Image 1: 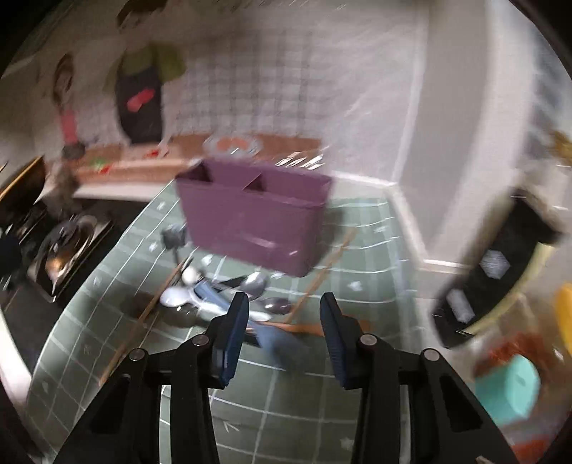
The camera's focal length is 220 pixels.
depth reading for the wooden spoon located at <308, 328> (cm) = 21.8
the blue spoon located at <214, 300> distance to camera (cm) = 23.6
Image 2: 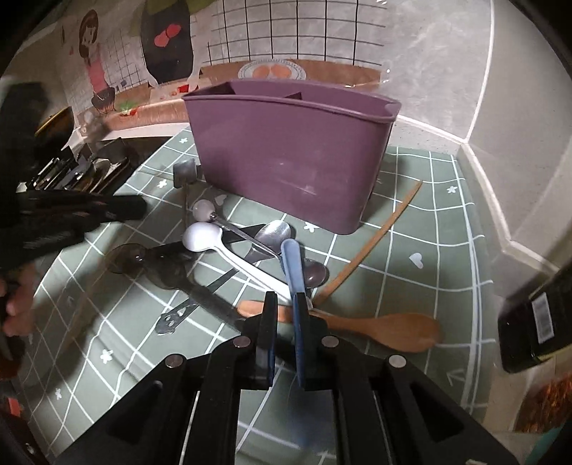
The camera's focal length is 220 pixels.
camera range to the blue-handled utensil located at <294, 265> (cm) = 15.8
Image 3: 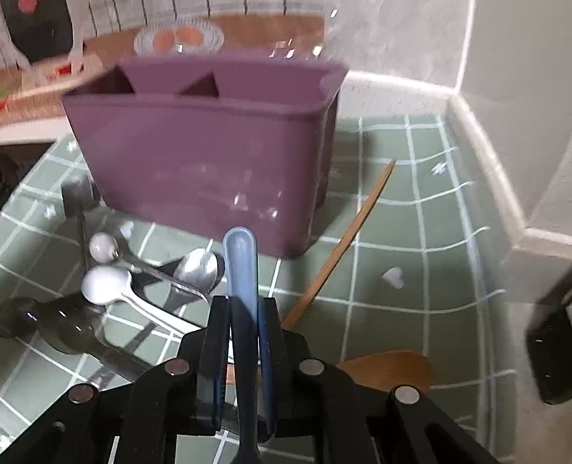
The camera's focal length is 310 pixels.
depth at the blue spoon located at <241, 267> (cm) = 11.1
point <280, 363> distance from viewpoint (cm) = 8.1
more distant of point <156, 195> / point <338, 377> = point <156, 195>
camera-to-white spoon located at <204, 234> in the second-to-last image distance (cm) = 17.7
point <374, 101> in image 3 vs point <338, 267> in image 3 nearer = point <338, 267> in image 3
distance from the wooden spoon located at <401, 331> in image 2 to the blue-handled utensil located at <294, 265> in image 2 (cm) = 8.9
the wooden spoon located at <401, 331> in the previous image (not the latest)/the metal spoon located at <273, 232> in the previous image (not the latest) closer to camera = wooden spoon
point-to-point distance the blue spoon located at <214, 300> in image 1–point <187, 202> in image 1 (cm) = 12.4
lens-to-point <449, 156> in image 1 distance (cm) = 18.6
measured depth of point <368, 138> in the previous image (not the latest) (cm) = 11.5
